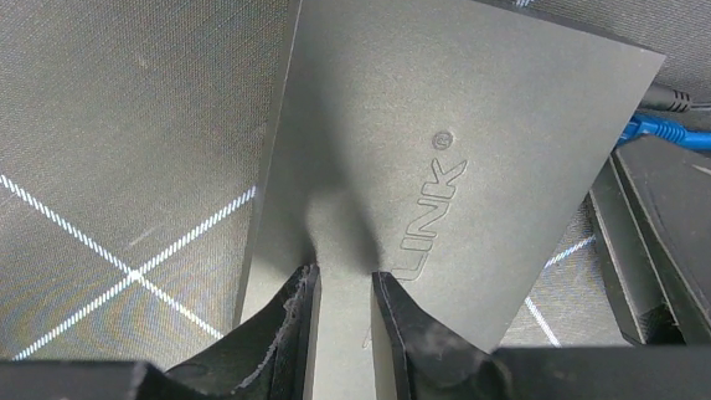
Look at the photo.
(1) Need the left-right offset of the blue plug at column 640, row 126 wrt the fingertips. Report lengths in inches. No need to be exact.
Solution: 4 right
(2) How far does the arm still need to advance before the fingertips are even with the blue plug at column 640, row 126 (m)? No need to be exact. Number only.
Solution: 0.04
